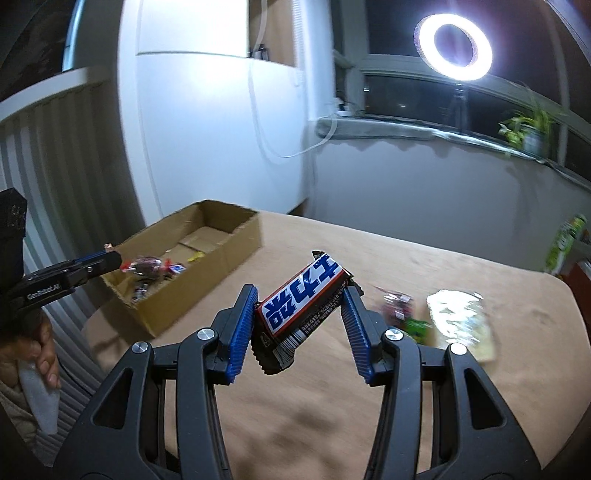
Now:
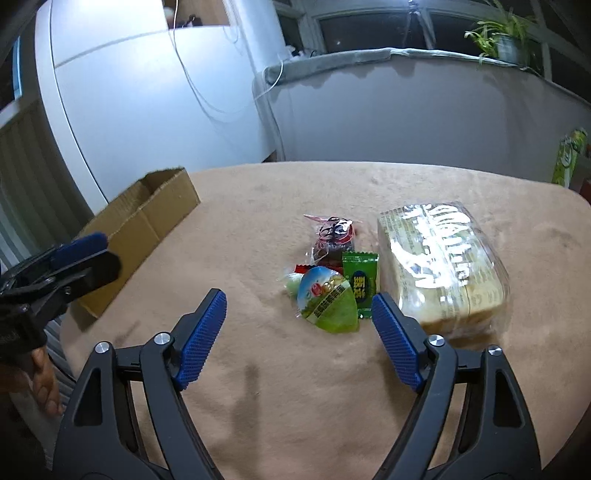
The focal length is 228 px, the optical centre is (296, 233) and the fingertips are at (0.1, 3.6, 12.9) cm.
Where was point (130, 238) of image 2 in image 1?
[205, 267]
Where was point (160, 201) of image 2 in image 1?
[237, 240]
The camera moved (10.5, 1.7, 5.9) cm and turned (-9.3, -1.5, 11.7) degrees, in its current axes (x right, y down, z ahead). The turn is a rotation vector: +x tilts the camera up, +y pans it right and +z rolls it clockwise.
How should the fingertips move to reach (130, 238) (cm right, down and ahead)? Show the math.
Same point in image 1: (205, 267)
Lens distortion: too large to triangulate
Estimated depth ≈ 23.5 cm
Right of the camera ≈ -21.1 cm
Down from the camera ≈ 0.7 cm
From the fingertips = (right, down, depth) − fingertips = (-21.1, 0.7, 23.5) − (0.1, 3.6, 12.9) = (-21.2, -2.9, 10.6) cm
Between the fingers? no
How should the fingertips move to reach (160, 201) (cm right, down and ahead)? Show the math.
Same point in image 1: (237, 240)
Lens distortion: too large to triangulate
Estimated depth ≈ 27.2 cm
Right of the camera ≈ -18.7 cm
Down from the camera ≈ -4.3 cm
From the fingertips = (right, down, depth) − fingertips = (-18.7, -4.3, 27.2) − (0.1, 3.6, 12.9) = (-18.8, -7.9, 14.3) cm
Between the fingers? no
